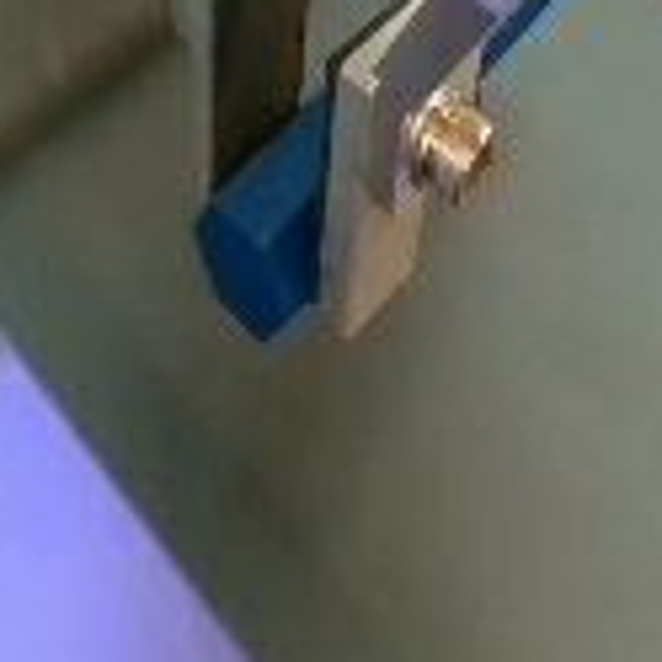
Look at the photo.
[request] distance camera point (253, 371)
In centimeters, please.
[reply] Somewhere near 18.0cm.
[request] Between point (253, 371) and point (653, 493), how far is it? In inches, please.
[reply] They're about 3.3in apart.
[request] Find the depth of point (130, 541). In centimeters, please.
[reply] Estimated at 10.1cm.
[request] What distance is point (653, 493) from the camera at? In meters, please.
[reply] It's 0.175m away.
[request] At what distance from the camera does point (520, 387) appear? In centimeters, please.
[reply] 18.5cm from the camera.
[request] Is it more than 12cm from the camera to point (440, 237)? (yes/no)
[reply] yes
